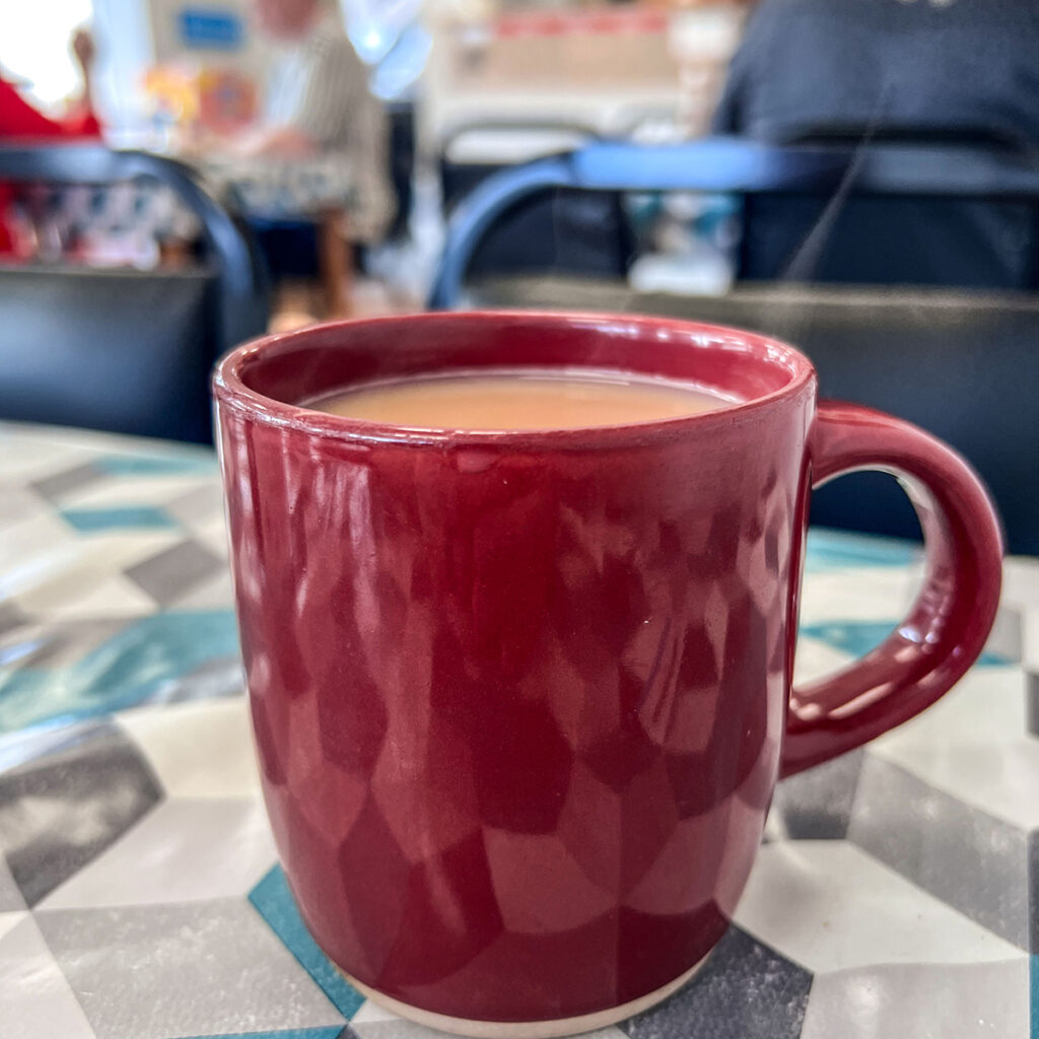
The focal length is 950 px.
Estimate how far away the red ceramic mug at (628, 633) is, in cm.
19.1
